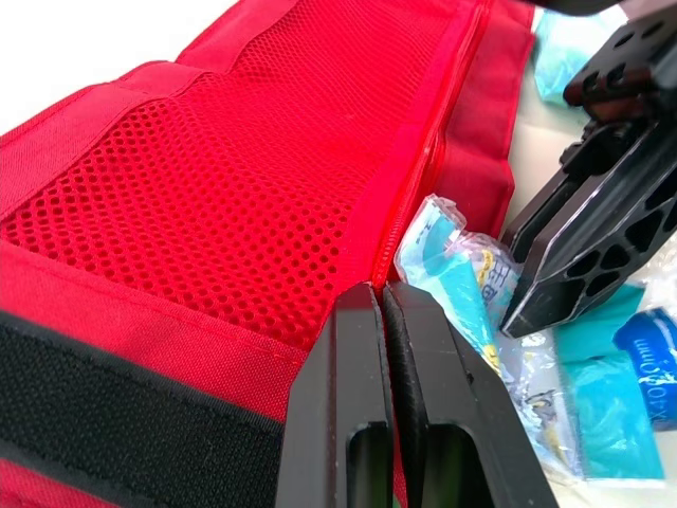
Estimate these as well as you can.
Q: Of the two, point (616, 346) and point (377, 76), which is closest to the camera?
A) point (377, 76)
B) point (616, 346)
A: B
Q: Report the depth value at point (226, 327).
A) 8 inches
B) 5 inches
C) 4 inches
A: C
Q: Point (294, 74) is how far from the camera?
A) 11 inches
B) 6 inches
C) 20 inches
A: B
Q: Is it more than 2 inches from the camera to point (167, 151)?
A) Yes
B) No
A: A
